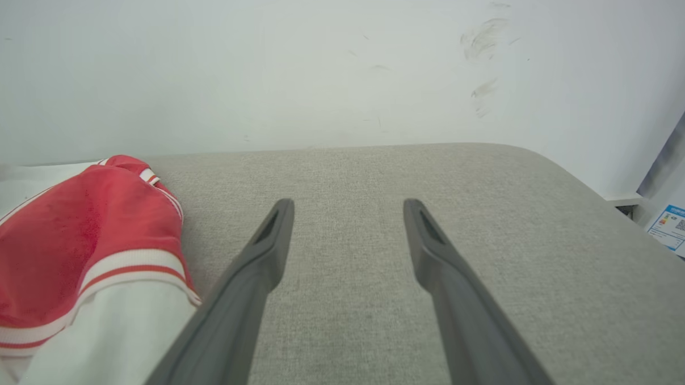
Let me know the depth of pixel 348,130. No need to be exact.
57 cm.

Depth of the white wall located at 348,64 from the viewer? No need to be exact.
It's 50 cm away.

Does pixel 423,73 sit beyond the 30 cm mark from the camera? (yes/no)
Yes

How far is it from the white wall located at 348,64 over to pixel 614,191? No need to be exact.
Roughly 78 cm in a straight line.

